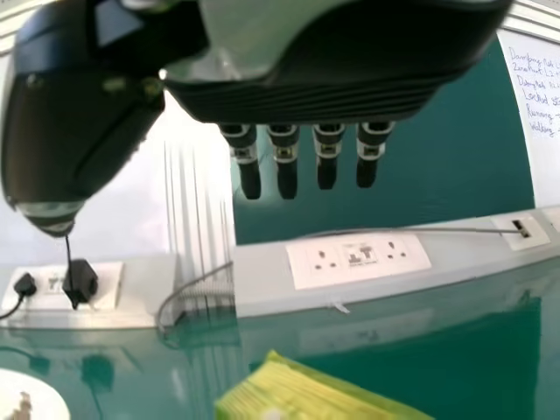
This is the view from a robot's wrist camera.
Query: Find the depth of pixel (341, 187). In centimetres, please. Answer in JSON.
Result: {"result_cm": 56.3}
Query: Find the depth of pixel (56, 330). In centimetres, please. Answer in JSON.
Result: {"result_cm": 37.1}
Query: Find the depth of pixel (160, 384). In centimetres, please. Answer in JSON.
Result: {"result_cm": 27.4}
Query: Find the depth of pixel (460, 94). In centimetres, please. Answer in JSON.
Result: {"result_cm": 61.9}
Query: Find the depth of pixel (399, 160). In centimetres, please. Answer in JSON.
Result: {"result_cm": 58.5}
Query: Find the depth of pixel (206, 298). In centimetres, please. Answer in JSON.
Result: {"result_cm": 49.7}
